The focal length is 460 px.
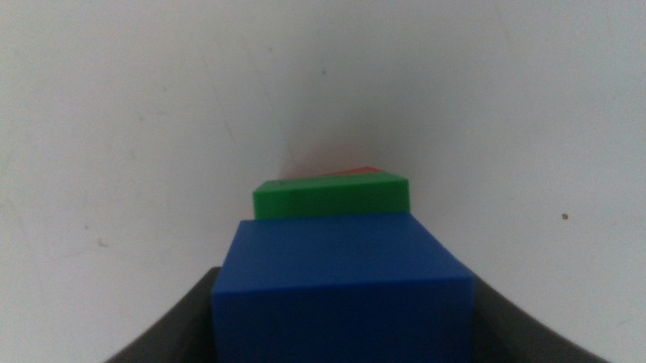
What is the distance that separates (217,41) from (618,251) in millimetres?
242

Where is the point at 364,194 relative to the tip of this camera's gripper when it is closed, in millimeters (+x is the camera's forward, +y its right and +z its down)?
(64, 13, -26)

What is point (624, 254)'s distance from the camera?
0.251m

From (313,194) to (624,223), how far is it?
0.599 ft

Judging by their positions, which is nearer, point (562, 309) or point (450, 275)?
point (450, 275)

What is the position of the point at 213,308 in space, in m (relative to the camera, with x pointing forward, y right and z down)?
(0.097, -0.023, 0.027)

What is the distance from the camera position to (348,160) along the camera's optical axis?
242 mm

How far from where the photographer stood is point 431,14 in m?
0.236

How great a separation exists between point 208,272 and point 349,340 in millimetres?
45

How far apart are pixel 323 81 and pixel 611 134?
156 mm

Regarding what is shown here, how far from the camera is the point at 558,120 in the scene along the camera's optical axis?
0.798 ft

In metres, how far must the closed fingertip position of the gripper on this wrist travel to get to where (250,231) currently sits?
0.044

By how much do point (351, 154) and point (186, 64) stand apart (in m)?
0.097

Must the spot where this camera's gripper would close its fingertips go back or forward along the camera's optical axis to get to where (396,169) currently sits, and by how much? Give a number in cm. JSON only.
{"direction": "forward", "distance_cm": 12.4}

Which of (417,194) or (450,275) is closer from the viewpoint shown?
(450,275)

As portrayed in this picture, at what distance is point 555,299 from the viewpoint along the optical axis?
0.827 feet

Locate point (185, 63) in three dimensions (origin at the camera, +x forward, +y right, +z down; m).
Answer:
(0.234, -0.070, -0.061)

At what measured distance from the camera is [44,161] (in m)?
0.237

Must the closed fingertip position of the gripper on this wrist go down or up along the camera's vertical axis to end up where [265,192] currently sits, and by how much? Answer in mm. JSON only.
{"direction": "up", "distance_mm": 27}

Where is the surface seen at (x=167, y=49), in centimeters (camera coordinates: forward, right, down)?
(23.3, -7.9, -6.7)

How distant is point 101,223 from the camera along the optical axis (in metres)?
0.241

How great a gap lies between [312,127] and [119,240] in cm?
11.8

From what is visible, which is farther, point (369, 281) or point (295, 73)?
point (295, 73)

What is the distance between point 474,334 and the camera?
0.095 meters

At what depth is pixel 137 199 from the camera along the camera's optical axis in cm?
24.1
